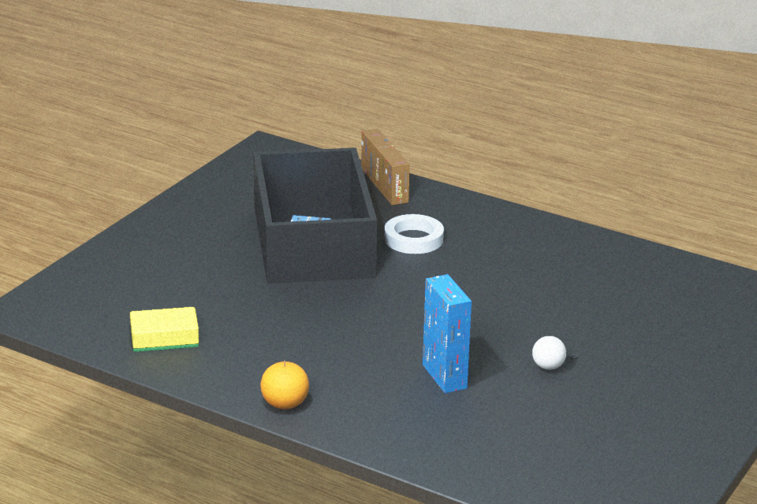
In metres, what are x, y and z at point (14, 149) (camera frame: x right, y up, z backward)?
(-1.179, 0.333, -5.793)

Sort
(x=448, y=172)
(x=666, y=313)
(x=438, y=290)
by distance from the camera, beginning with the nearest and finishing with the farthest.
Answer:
1. (x=438, y=290)
2. (x=666, y=313)
3. (x=448, y=172)

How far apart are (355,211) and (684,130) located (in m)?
2.802

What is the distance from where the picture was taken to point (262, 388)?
288.0 centimetres

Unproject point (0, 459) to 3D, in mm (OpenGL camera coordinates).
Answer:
(-913, -502, -4321)

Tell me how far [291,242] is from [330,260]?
0.265 ft

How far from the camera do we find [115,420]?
447.4 centimetres

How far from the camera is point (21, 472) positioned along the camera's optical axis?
427.6 cm

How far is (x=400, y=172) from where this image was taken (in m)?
3.497

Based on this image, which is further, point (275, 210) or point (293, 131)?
point (293, 131)

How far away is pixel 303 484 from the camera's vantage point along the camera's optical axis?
425.6 centimetres

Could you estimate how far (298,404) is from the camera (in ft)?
9.474

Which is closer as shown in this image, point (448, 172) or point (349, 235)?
point (349, 235)

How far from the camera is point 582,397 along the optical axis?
116.10 inches

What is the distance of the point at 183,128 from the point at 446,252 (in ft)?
8.957

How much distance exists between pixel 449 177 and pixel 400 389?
2.760m

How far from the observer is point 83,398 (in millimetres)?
4557

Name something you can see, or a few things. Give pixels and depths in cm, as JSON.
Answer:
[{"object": "sponge", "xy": [164, 329], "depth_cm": 303.6}]
